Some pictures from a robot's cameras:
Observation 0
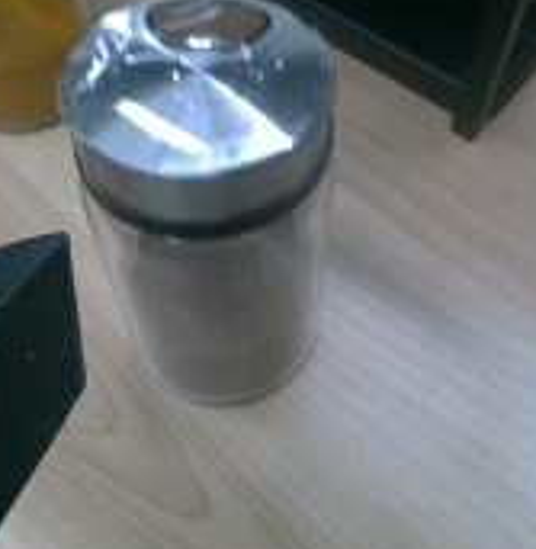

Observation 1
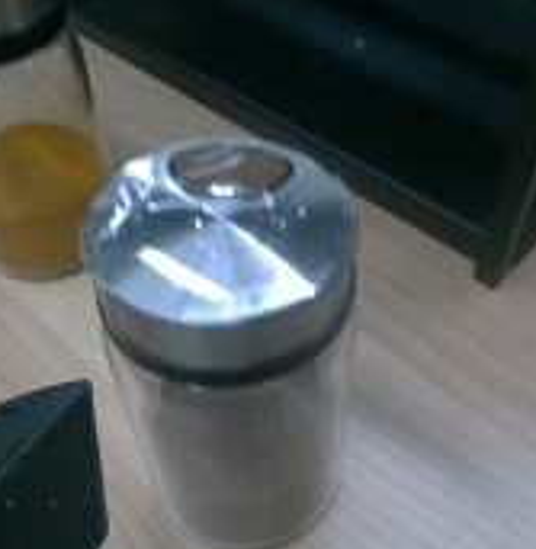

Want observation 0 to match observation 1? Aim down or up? Up.
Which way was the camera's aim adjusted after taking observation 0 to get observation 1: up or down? Up.
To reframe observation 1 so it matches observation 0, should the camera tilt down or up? Down.
